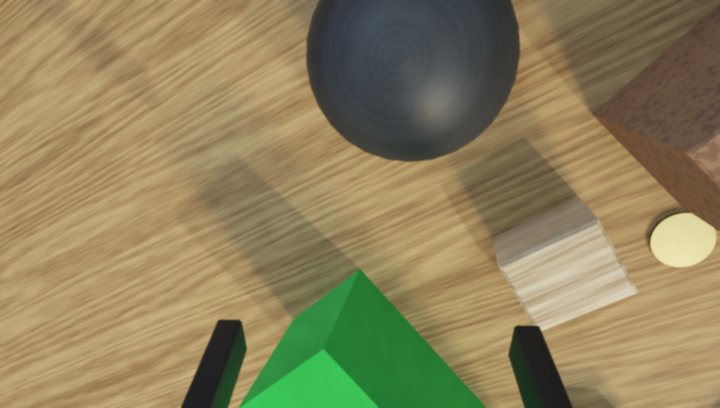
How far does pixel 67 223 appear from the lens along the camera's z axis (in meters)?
0.250

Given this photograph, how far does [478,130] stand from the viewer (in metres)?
0.143

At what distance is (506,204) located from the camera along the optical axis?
198 mm

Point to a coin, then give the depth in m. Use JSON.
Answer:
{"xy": [682, 240], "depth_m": 0.186}

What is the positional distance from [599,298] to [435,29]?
0.121 metres

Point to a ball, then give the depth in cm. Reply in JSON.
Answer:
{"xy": [412, 71], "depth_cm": 12.2}

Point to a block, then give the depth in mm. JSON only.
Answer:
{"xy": [562, 264], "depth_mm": 171}

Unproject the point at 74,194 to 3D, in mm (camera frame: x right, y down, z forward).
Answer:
(-154, -5, 243)

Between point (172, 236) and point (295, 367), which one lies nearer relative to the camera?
point (295, 367)

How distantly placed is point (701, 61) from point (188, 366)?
0.277m

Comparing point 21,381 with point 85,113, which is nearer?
point 85,113

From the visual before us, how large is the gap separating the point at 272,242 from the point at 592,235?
144 millimetres

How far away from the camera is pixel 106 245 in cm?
24.9

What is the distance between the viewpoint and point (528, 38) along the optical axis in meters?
0.177

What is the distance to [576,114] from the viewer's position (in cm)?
18.2

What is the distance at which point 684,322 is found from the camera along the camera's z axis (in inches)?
7.81

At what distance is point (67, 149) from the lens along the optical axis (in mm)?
235

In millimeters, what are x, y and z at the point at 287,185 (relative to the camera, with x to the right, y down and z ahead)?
(-35, -9, 217)

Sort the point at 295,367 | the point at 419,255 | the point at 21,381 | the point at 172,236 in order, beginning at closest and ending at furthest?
the point at 295,367, the point at 419,255, the point at 172,236, the point at 21,381

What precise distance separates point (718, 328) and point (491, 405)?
0.107 meters
